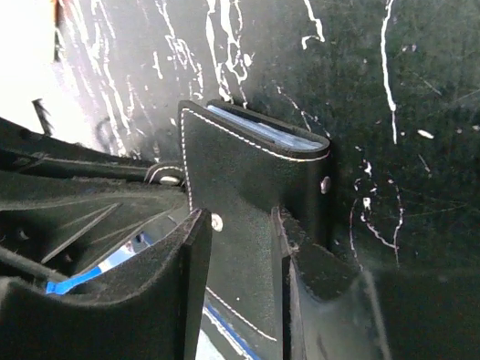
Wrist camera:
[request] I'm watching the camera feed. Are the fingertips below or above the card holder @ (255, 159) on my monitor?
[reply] In the frame, the fingertips are below the card holder @ (255, 159).
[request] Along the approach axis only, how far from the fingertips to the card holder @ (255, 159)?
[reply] The card holder @ (255, 159) lies ahead of the gripper tips, along the gripper axis, by 0.6 in.
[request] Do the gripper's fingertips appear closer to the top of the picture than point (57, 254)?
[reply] Yes.
